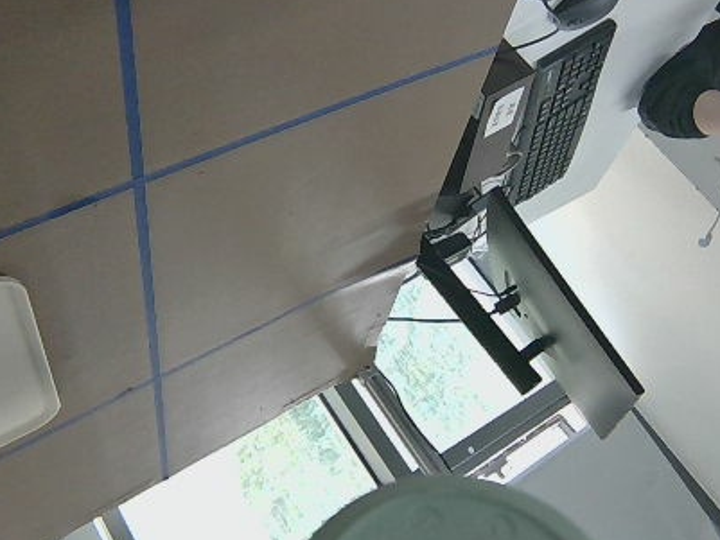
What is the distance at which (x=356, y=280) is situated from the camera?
1158mm

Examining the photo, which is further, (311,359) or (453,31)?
(311,359)

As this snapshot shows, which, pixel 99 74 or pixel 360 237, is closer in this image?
pixel 99 74

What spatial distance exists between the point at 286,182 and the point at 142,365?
11.84 inches

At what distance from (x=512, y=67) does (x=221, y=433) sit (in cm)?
72.2

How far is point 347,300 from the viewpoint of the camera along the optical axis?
1.205m

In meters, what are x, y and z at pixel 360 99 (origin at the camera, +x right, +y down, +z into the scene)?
(0.000, -0.163, 0.788)

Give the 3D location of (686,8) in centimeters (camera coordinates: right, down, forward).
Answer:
(53.3, -42.7, 132.8)

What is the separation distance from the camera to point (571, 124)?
140.9cm

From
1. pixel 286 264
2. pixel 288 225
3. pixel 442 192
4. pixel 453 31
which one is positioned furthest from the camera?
pixel 442 192

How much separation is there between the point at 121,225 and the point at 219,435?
69.1 centimetres

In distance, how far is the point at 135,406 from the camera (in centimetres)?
105.9

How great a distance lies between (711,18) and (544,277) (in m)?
0.715

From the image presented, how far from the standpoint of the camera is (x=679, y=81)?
1482mm

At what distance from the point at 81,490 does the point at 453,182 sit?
679mm

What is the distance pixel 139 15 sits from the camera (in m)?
0.547

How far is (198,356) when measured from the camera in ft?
3.439

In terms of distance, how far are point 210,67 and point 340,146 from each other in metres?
0.228

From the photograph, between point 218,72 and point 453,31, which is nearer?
point 218,72

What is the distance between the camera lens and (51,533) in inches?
49.21

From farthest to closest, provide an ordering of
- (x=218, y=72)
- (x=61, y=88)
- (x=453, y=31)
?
(x=453, y=31), (x=218, y=72), (x=61, y=88)

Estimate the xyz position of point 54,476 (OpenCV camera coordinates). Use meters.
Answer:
(-0.388, 0.263, 1.084)

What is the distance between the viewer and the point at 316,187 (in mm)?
879
